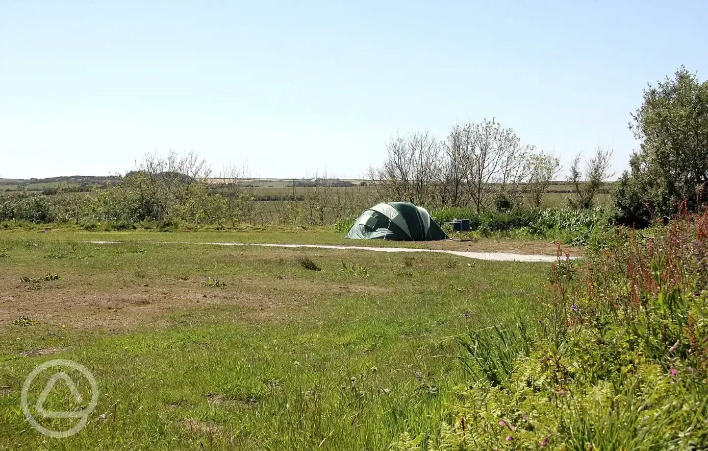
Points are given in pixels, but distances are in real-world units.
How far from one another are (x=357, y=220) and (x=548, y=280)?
20029 millimetres

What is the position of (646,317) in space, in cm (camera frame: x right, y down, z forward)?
(202, 63, 406)

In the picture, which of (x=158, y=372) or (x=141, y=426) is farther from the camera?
(x=158, y=372)

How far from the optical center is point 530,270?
1636cm

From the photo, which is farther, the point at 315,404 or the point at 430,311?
the point at 430,311

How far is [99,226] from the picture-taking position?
115ft

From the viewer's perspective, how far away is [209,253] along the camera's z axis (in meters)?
21.6

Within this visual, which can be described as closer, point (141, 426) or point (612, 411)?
point (612, 411)

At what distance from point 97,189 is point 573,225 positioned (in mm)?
33776

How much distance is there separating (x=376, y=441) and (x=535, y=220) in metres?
28.6

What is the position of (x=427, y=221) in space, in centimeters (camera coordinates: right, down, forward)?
(376, -21, 3016)

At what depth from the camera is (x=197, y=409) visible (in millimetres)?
5465

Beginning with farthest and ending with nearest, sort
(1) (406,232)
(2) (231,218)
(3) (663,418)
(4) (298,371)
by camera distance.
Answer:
1. (2) (231,218)
2. (1) (406,232)
3. (4) (298,371)
4. (3) (663,418)

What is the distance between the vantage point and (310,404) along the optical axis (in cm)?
450

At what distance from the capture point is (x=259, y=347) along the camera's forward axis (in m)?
8.16

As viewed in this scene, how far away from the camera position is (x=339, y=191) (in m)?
55.2

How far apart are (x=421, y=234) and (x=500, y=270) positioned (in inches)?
513

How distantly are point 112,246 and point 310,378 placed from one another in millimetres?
18831

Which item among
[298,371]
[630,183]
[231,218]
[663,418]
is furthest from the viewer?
[231,218]

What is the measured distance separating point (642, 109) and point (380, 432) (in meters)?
28.3

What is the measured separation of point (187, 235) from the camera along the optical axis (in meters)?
31.1

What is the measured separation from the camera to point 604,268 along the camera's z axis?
19.6 feet

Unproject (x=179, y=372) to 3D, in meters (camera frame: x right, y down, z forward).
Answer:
(-2.01, 1.69, 6.75)
